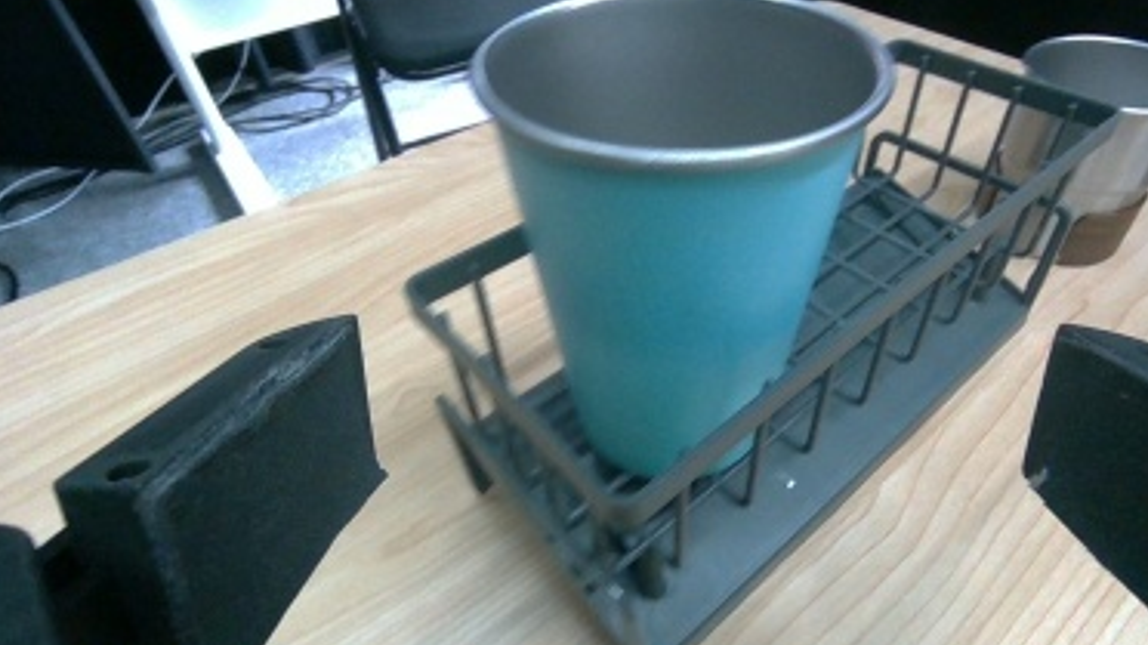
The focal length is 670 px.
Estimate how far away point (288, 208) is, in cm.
38.8
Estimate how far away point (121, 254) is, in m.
1.38
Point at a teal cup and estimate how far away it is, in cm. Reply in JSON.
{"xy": [683, 103], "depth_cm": 18.2}
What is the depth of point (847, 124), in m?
0.12
